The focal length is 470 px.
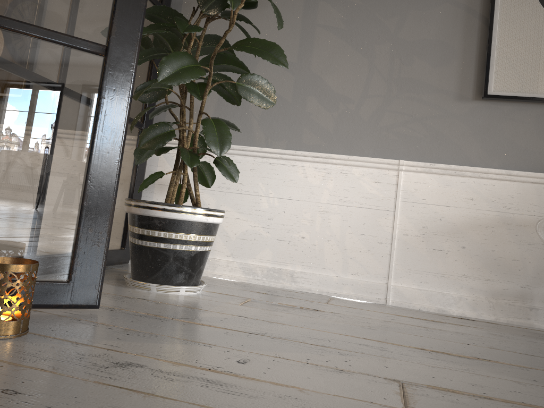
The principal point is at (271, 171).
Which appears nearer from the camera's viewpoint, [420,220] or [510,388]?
[510,388]

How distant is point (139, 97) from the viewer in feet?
5.76

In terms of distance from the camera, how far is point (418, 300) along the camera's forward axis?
190 cm

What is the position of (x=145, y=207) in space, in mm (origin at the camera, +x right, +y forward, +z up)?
(-414, 1537, -118)

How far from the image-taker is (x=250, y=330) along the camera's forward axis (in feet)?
3.93

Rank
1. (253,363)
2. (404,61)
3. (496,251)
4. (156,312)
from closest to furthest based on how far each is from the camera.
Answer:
1. (253,363)
2. (156,312)
3. (496,251)
4. (404,61)

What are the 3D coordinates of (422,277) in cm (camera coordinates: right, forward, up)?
(62, 192, -43)

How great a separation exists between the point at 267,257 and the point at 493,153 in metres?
1.04

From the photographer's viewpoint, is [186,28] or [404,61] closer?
[186,28]

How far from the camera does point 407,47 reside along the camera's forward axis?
2.05m

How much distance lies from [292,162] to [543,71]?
109cm

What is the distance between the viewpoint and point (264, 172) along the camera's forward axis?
2.11m

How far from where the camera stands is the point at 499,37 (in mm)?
1951

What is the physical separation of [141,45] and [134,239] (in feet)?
2.49

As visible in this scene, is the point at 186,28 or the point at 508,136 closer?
the point at 186,28

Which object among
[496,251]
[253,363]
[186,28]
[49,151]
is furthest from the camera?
[496,251]

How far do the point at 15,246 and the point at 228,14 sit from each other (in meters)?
1.08

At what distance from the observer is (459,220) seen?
6.29 ft

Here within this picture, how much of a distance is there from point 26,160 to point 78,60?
0.28 metres

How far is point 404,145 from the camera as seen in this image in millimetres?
2004

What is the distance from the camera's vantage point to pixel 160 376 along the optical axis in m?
0.80

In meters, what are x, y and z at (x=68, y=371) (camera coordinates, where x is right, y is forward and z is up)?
(-0.33, 0.77, -0.33)

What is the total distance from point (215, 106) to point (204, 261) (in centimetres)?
84
